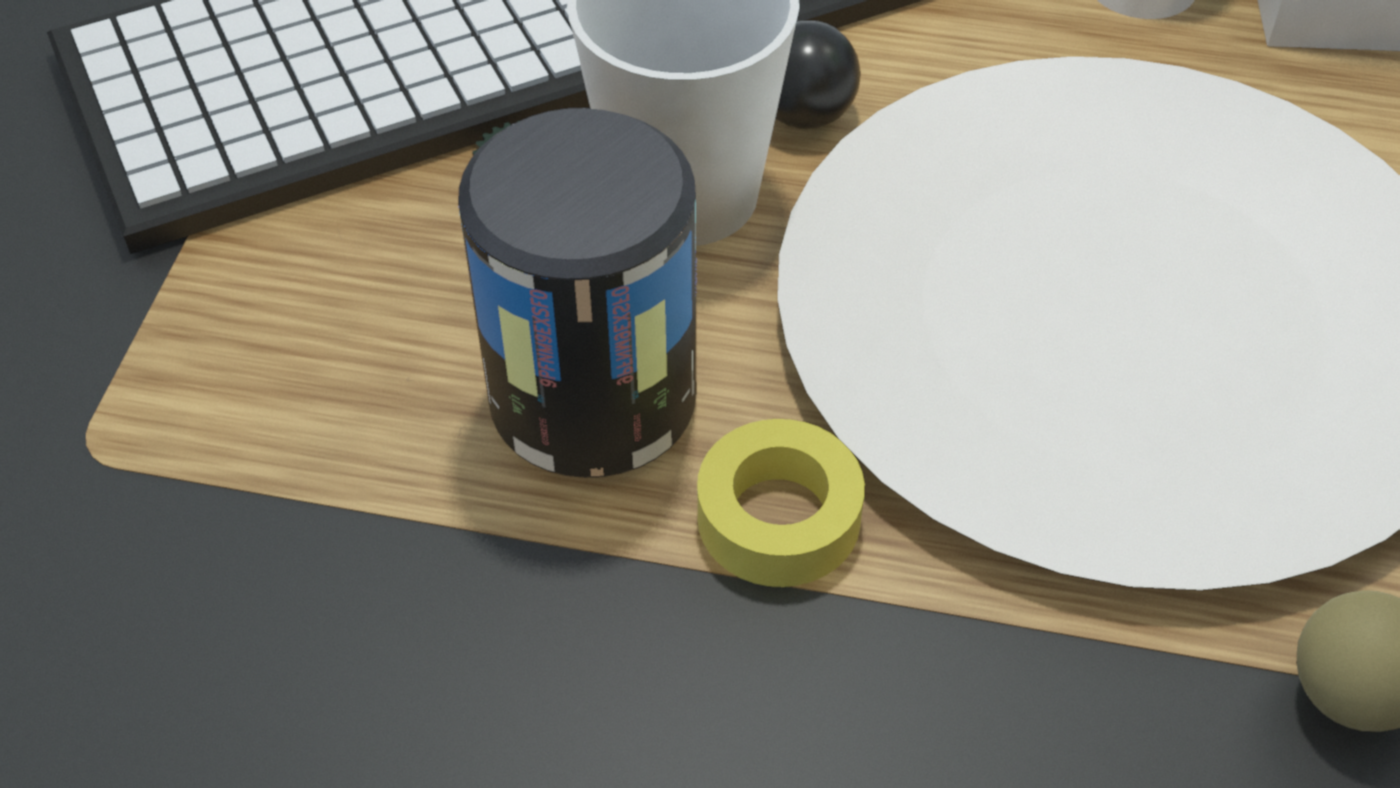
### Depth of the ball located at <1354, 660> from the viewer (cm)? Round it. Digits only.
53

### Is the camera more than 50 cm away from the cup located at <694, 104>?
Yep

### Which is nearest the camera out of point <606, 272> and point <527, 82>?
point <606, 272>

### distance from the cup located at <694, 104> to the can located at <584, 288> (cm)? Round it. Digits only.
11

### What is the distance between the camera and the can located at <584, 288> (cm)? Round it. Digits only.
53

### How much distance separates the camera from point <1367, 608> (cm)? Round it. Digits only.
53

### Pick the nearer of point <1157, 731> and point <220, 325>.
point <1157, 731>

